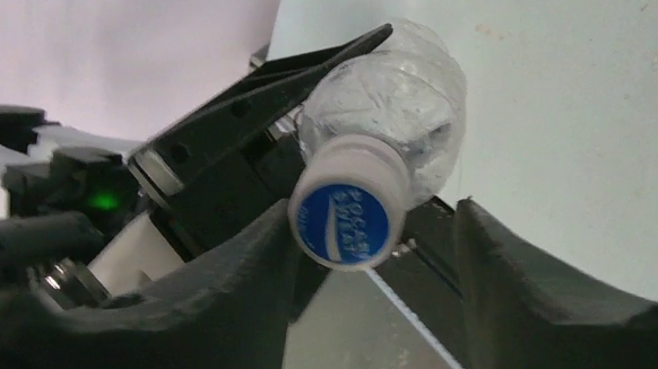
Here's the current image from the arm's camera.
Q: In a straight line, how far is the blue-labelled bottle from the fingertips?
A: 2.9 cm
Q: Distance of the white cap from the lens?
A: 12.0 cm
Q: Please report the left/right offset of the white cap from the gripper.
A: left: 0.6 cm
